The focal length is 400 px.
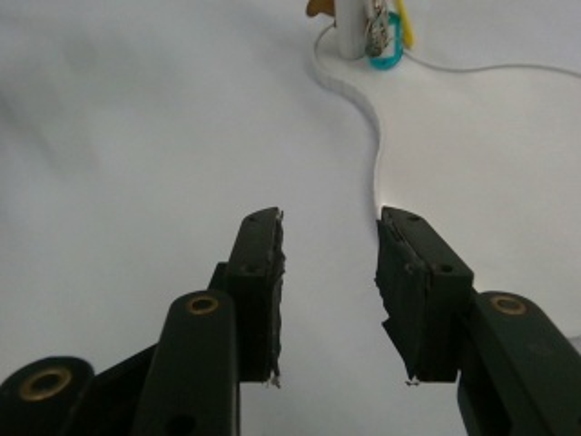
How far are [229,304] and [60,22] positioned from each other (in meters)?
0.404

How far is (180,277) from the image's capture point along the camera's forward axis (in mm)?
255

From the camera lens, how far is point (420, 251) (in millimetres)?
81

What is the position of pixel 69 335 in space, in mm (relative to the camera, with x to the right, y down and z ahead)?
(-142, 76, 256)

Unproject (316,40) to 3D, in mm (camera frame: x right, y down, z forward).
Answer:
(19, -128, 284)

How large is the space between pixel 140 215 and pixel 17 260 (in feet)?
0.317

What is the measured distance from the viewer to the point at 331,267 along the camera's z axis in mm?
238

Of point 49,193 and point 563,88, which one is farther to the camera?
point 49,193

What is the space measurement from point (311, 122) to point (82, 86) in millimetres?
200

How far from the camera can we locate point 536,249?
209 mm

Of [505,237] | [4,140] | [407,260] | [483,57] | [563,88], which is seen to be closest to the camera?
[407,260]

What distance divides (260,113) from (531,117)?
0.578 feet

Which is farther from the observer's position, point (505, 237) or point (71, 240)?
point (71, 240)

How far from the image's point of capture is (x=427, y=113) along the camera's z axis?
9.80 inches

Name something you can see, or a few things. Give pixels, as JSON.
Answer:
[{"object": "teal ring", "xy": [385, 55]}]

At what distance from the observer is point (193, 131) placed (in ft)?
0.960

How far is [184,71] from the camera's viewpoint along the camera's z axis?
314 mm

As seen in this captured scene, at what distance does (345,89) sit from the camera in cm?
27.4
